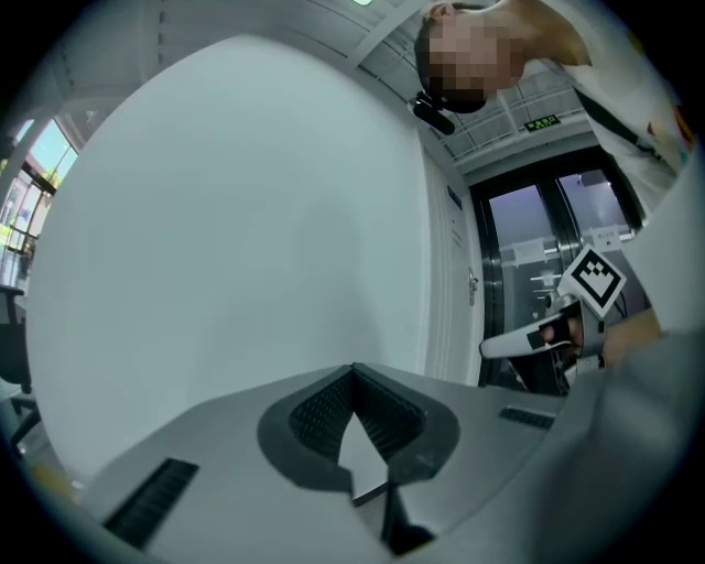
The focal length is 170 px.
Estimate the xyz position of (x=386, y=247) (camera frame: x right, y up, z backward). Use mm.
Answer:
(123, 136, -626)

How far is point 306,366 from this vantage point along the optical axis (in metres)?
0.40

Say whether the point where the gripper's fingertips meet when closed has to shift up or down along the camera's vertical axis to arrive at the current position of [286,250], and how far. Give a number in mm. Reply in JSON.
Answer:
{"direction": "up", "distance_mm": 134}

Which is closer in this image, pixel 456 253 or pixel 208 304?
pixel 208 304

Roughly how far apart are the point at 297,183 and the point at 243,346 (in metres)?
0.46

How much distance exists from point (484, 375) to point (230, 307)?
220.1cm

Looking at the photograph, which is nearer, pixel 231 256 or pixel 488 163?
pixel 231 256

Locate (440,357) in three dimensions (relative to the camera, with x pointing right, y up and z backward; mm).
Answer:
(522, -458, -896)

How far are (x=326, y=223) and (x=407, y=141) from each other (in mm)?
969

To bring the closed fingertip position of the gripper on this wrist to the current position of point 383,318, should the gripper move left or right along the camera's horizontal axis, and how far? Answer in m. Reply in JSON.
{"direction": "right", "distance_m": 0.098}

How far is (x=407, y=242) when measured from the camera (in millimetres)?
714

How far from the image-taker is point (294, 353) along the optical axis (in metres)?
0.39

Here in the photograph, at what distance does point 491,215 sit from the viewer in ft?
5.47

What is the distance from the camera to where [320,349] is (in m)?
0.43

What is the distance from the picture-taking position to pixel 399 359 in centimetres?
61.8

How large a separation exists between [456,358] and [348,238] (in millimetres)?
1189

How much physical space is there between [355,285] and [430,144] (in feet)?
5.41

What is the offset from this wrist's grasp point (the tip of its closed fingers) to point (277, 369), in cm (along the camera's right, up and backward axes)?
(-19.6, -15.9, -24.6)

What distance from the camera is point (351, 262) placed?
519 mm

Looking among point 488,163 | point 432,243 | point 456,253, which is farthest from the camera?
point 488,163

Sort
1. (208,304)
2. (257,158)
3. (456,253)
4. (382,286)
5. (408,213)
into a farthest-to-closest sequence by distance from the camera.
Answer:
(456,253) → (408,213) → (382,286) → (257,158) → (208,304)

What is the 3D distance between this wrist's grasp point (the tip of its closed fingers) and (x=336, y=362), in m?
0.39

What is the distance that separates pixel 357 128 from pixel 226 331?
3.055 feet

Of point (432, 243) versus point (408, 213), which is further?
point (432, 243)

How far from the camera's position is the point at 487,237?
166.9 centimetres

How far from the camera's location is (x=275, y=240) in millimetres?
387

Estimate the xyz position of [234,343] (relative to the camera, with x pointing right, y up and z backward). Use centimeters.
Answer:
(-26.5, -13.5, -30.9)
